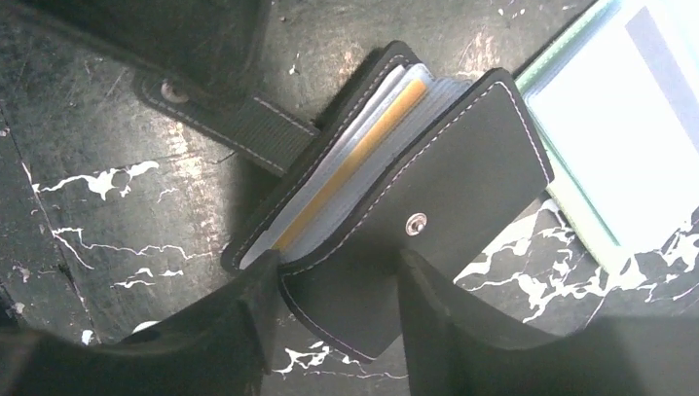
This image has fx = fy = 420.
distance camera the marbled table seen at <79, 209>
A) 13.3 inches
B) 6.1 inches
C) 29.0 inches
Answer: B) 6.1 inches
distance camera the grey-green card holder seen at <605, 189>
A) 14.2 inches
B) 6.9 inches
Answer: B) 6.9 inches
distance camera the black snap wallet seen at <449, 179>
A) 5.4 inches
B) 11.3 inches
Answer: A) 5.4 inches
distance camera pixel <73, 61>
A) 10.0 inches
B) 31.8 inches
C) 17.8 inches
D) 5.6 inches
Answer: D) 5.6 inches
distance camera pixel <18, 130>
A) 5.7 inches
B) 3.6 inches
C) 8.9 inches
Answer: A) 5.7 inches
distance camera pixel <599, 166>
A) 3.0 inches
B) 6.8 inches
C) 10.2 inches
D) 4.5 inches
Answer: B) 6.8 inches
